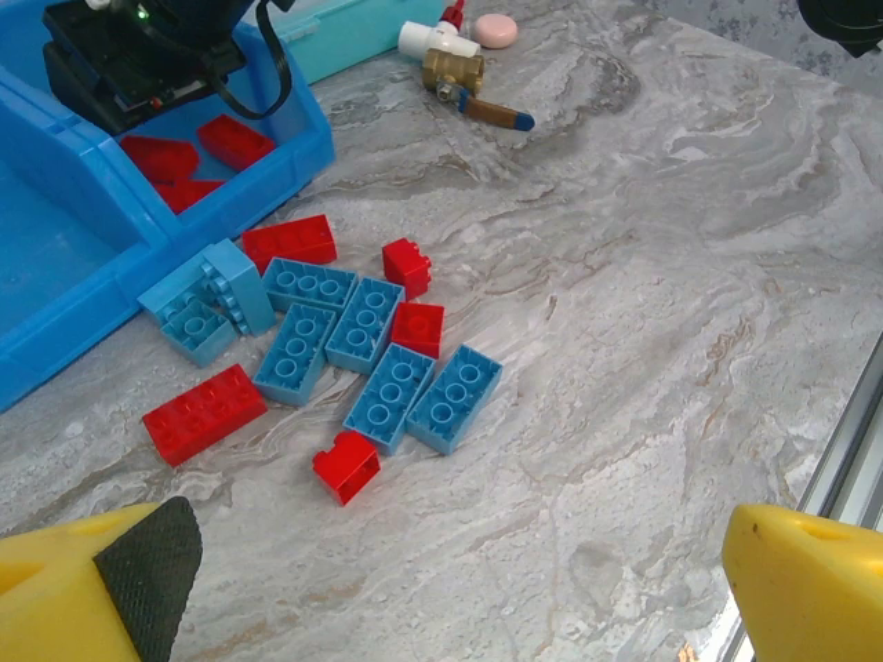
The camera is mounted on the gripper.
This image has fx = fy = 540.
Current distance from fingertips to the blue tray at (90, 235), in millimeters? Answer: around 444 mm
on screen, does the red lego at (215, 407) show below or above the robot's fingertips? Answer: above
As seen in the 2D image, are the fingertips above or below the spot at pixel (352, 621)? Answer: above
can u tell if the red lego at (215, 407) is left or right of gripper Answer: left
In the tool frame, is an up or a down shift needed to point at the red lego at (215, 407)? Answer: down
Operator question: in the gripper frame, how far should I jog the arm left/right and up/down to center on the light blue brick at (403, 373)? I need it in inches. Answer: left: 1.3 in, then down: 3.9 in
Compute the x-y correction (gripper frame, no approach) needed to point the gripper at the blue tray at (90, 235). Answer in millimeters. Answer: left: 285 mm, then down: 40 mm
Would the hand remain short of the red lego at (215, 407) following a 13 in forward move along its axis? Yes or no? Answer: no
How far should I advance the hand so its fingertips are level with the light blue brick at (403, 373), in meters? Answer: around 0.229 m
